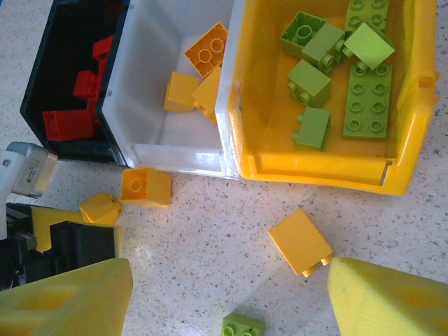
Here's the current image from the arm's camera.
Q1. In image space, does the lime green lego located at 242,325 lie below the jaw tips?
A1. yes

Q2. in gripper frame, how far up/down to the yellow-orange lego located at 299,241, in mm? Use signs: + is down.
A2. 64

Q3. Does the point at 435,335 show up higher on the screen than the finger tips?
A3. no

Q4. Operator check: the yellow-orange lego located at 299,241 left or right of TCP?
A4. right

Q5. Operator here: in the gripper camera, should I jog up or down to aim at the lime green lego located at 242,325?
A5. down

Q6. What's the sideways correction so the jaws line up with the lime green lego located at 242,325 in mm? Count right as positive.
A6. 12

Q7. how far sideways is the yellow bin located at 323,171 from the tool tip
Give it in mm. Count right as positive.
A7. 70

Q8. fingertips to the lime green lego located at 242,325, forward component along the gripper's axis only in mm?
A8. 71

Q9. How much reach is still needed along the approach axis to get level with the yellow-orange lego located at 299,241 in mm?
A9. 89

